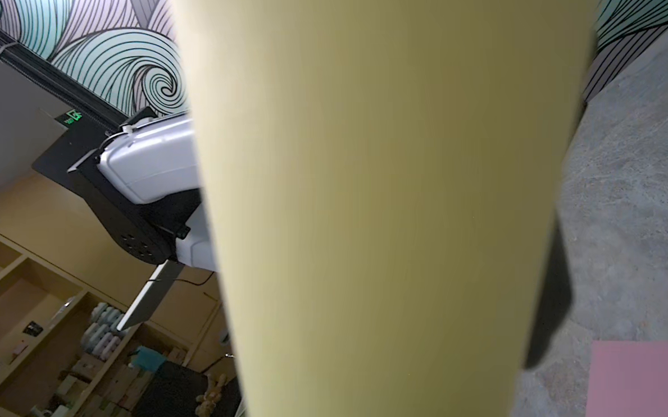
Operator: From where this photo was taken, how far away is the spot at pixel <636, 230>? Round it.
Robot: About 34 cm.
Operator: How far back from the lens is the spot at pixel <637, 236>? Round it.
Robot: About 33 cm.
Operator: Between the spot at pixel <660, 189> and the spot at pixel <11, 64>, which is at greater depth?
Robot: The spot at pixel <11, 64>.
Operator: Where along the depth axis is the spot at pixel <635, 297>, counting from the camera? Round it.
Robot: About 31 cm.
